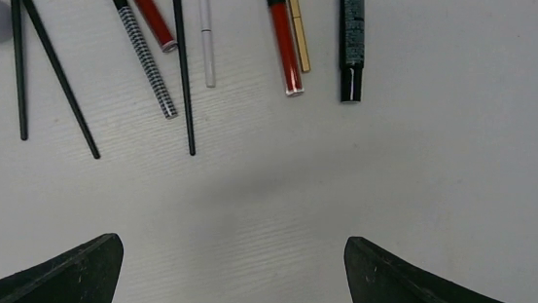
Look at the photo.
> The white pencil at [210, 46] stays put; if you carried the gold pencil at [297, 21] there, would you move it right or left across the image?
left
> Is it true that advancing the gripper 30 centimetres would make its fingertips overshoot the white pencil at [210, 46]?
yes
